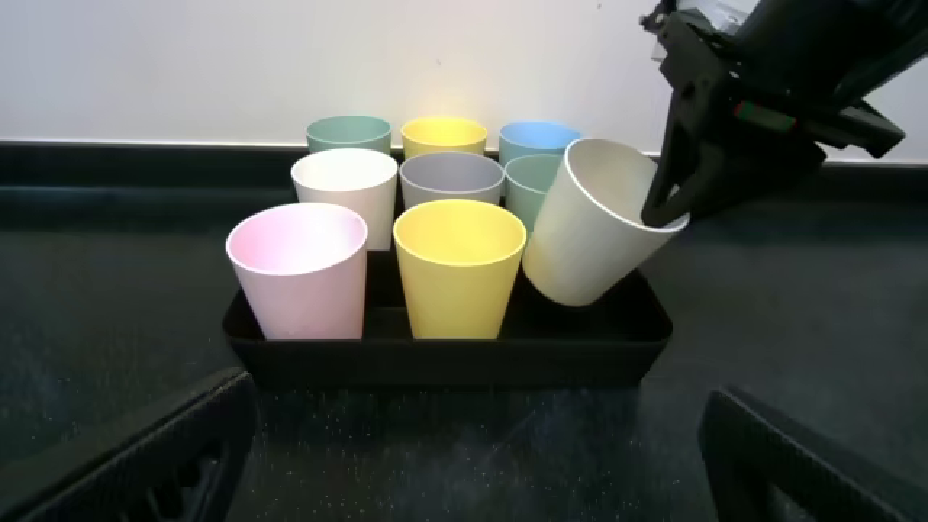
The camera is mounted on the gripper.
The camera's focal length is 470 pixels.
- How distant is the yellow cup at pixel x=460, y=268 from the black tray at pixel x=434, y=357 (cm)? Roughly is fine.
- 6 centimeters
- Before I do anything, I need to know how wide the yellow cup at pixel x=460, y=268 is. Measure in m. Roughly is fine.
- 0.07 meters
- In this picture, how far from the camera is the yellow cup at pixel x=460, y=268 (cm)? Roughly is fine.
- 25 centimeters
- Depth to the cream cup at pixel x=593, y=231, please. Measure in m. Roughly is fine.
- 0.24 meters
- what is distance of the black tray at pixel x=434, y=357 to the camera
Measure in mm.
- 273 millimeters
